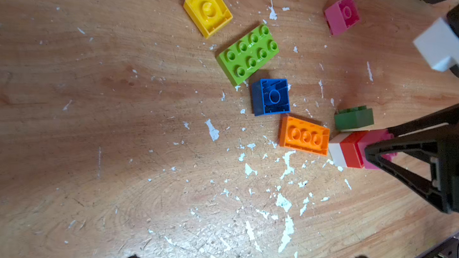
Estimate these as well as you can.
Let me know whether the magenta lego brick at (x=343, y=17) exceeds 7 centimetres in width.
No.
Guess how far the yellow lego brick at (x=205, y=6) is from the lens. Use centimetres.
19.4 centimetres.
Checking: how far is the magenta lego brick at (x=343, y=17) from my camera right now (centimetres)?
25.3 centimetres.
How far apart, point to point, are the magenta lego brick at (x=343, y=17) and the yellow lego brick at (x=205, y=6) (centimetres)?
16.4 centimetres.
